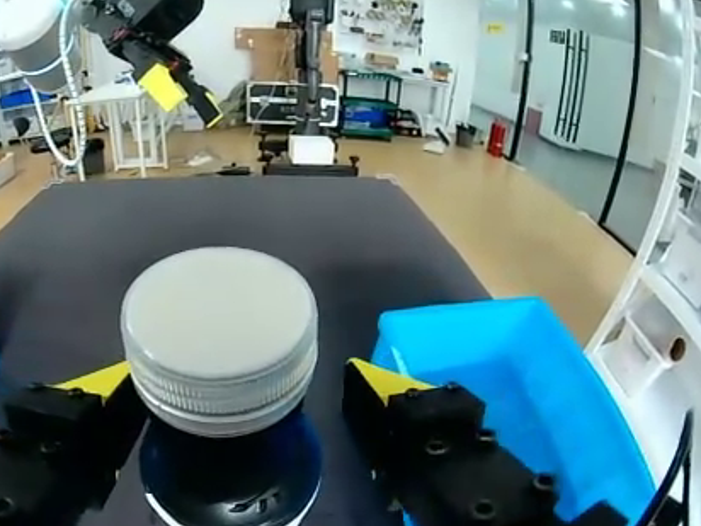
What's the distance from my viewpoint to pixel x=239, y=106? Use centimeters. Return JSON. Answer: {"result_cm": 348.5}
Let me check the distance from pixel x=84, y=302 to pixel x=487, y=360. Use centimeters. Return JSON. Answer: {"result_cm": 40.6}
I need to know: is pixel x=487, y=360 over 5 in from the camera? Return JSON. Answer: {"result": true}
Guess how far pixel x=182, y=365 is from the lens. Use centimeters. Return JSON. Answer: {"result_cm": 5.9}
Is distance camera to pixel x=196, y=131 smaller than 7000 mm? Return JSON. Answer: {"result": true}
